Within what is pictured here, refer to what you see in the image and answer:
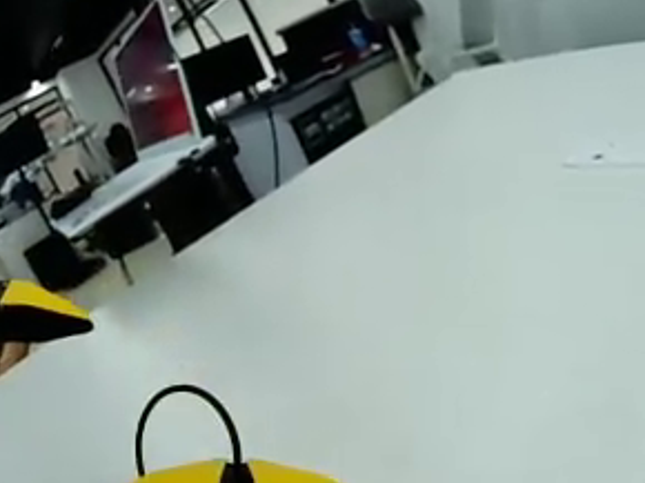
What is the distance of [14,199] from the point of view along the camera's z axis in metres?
3.415

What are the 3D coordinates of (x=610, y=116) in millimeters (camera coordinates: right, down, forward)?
(360, -145, 484)

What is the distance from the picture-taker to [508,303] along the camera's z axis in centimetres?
28.9

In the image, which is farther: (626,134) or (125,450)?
(626,134)

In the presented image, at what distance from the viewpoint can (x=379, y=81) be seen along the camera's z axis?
243.9 centimetres

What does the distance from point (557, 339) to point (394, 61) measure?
2.508 m

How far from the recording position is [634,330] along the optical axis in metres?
0.219

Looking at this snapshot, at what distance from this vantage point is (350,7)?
9.892ft

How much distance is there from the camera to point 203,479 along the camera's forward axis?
0.087 m

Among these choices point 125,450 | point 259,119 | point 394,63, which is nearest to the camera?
point 125,450

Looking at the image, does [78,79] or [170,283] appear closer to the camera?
[170,283]

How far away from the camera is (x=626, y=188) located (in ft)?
1.131

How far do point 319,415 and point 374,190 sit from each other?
356mm

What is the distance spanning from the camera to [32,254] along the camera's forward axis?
3.302 m

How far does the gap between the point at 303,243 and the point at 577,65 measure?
64.9 cm

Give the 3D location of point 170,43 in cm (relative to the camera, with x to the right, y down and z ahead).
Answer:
(-21.9, -29.7, 62.9)

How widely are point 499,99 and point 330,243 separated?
45.4 cm
